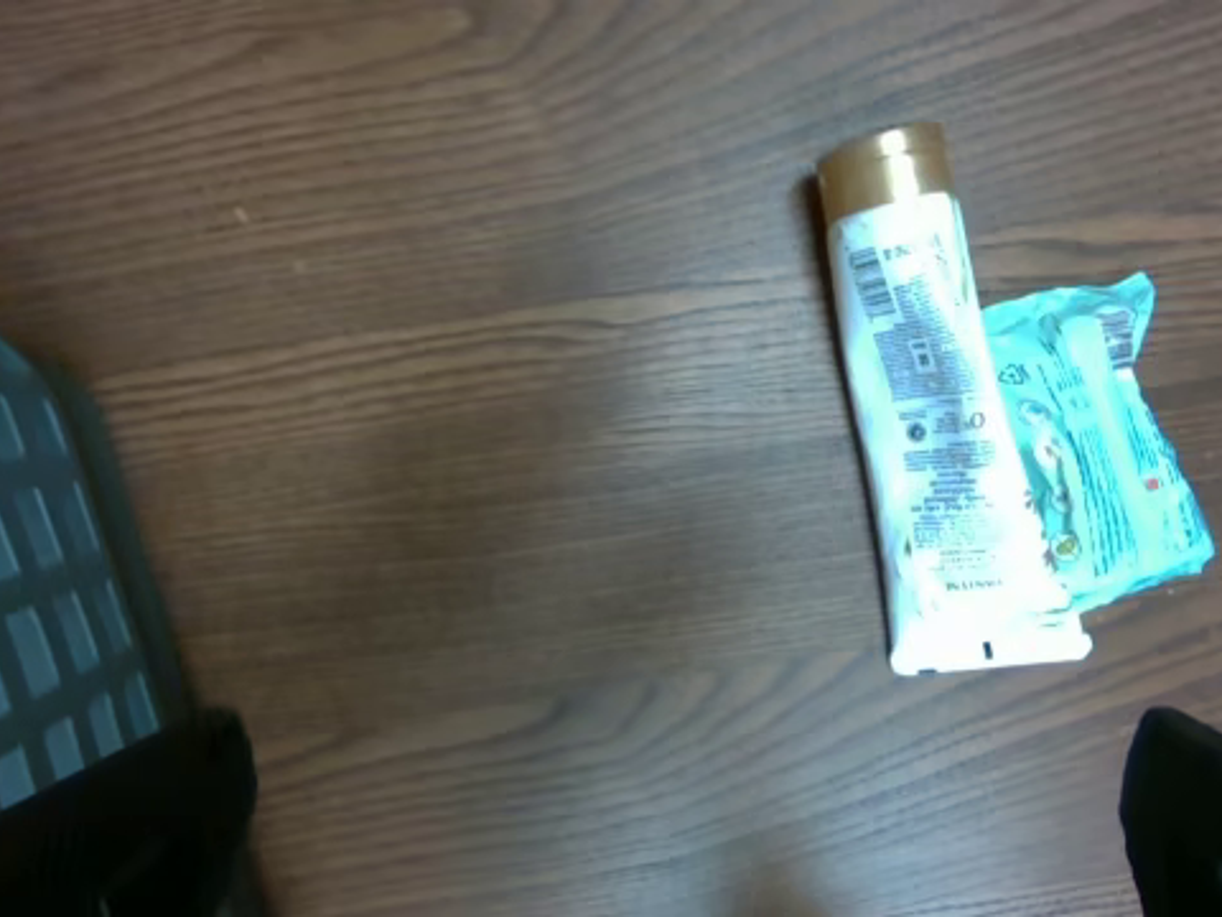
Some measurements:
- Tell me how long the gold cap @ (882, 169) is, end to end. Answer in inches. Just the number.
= 1.8
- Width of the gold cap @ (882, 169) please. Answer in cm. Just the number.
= 2.4
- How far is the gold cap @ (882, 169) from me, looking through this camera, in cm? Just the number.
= 29.4
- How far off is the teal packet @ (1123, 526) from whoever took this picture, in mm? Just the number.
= 319
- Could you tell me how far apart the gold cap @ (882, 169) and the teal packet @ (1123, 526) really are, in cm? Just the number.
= 16.5
